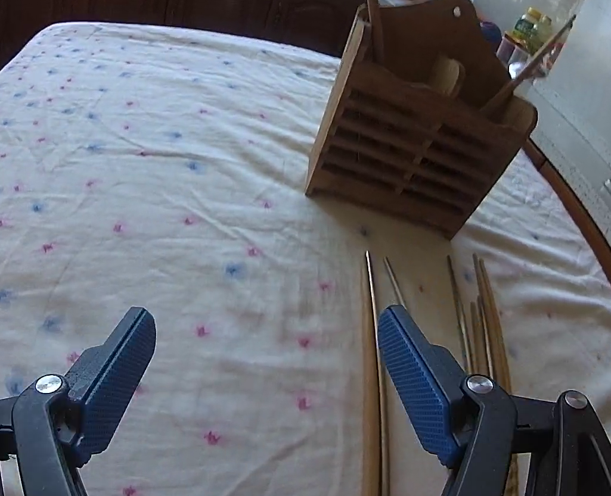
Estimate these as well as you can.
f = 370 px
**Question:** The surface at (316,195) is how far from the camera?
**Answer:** about 11.4 in

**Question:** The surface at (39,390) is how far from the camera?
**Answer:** about 2.5 in

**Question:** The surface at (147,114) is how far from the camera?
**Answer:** about 11.4 in

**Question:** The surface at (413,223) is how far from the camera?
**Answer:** about 12.1 in

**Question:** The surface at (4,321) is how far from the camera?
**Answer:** about 5.6 in

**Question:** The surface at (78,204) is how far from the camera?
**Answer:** about 8.1 in

